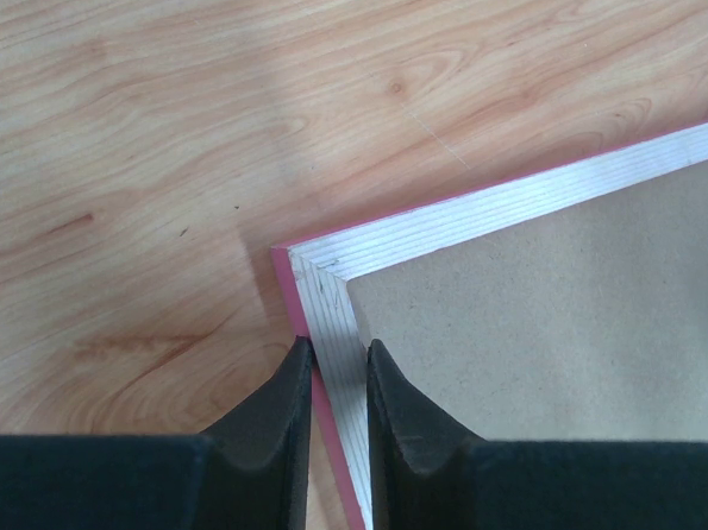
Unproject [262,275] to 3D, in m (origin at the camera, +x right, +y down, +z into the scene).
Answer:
(-0.027, 0.003, 0.153)

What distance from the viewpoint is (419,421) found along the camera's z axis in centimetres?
8.4

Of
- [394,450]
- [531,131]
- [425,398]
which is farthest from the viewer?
[531,131]

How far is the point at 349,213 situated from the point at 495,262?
0.054 m

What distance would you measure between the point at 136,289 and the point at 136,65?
6.0 cm

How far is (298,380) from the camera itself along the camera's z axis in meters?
0.105

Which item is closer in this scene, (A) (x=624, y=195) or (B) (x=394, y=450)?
(B) (x=394, y=450)

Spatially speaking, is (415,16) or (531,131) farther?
(531,131)

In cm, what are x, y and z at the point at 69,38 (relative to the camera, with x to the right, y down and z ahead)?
(-7.3, -5.8, 13.1)

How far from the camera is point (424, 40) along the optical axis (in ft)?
0.563

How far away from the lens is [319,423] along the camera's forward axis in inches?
6.03

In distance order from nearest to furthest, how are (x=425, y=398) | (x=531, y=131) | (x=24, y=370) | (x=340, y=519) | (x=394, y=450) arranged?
1. (x=394, y=450)
2. (x=425, y=398)
3. (x=24, y=370)
4. (x=340, y=519)
5. (x=531, y=131)

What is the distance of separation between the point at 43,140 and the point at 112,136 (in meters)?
0.016

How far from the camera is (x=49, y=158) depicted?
5.12 inches

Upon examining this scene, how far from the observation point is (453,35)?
17.6 cm

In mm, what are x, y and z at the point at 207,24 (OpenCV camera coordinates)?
(-41, -68, 144)

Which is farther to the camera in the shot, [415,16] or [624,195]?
[624,195]

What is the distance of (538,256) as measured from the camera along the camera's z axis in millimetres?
184

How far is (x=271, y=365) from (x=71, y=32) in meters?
0.105

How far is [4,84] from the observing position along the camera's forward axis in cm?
12.6

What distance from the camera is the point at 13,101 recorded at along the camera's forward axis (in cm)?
12.6

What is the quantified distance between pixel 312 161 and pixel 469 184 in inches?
2.28

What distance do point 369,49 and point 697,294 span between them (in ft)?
0.555
